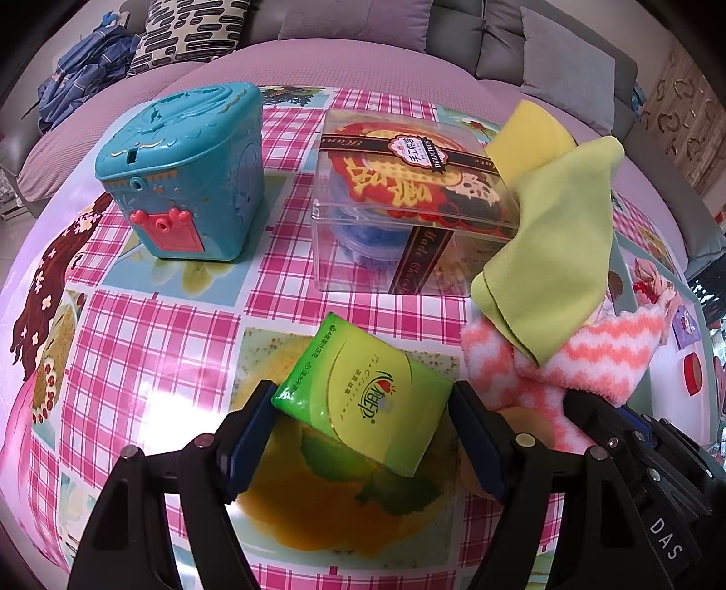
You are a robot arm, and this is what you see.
Point (245, 337) sits 0.13 meters from the camera.
The distance from the camera to point (393, 538) is 0.10 meters.
Of the pair point (527, 373) and point (408, 291), the one farther out is point (408, 291).
The depth of point (223, 423) is 0.08 meters.
Point (373, 195) is at a depth of 0.10 meters.
